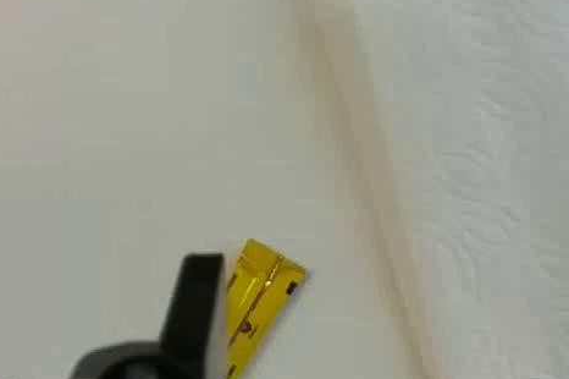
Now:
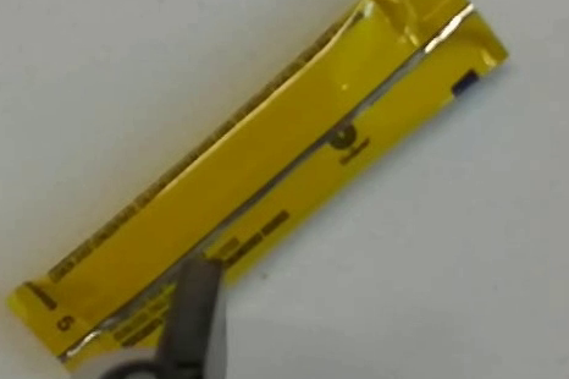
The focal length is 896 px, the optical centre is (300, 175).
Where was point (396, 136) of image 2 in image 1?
[268, 323]
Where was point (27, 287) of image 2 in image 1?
out of view
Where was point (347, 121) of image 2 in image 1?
[245, 320]
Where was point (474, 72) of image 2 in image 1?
[294, 282]
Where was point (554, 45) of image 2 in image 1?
[327, 258]
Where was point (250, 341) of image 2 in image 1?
out of view
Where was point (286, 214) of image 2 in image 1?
[235, 367]
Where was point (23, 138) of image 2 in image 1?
hidden
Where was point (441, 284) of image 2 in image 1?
[319, 376]
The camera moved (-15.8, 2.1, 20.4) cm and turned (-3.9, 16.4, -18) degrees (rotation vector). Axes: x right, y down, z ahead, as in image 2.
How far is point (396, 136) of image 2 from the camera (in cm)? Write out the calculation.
Same point in image 1: (268, 323)
Lens distortion: small
With the camera's turn undone = (268, 323) rotated by (3.9, -16.4, 18) degrees = (-31, 209)
Shift in x = -31 - 396 = -427 px
Pixels from centre = -31 - 300 = -331 px
Depth = (focal length * move right - pixels from centre * move ahead) / shift = (896 * (-15.8) - (-331) * 20.4) / (-427) = (-14156.8 - (-6752.4)) / (-427) = -7404.4 / (-427) = 17.3 cm
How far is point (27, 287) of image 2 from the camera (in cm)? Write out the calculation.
Same point in image 1: out of view, so can't triangulate
Estimated depth ~ 17.5 cm
